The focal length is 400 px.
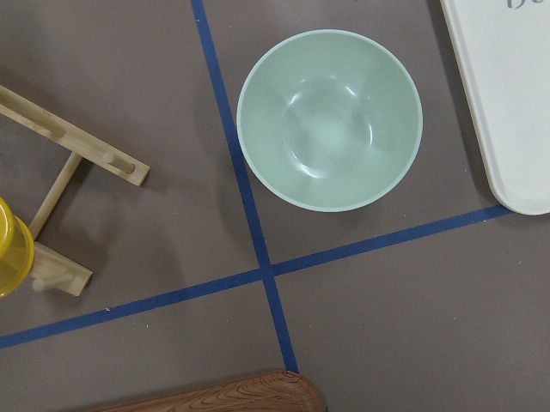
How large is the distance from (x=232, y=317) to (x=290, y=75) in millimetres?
203

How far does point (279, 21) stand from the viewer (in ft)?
1.15

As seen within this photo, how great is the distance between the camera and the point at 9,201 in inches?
13.39

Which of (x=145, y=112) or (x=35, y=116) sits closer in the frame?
(x=35, y=116)

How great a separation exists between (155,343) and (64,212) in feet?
0.45

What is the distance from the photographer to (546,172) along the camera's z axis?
33.8 cm

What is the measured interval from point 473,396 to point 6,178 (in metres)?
0.44

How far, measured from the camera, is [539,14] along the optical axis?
34.7cm

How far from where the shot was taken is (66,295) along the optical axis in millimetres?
337

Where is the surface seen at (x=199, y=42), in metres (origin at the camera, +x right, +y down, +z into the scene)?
(-0.066, -0.145, 0.349)

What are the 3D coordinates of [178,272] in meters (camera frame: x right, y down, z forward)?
(-0.082, 0.055, 0.338)

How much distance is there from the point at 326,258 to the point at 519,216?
0.17 meters

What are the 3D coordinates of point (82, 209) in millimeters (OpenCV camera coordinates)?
(-165, 2, 341)

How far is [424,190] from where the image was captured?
0.34 m

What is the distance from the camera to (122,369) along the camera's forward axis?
0.33m

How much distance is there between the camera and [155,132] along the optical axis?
34.4 centimetres

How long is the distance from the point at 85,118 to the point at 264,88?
16.1 cm

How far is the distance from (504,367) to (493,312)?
4.6 centimetres

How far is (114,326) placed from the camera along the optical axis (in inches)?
13.20
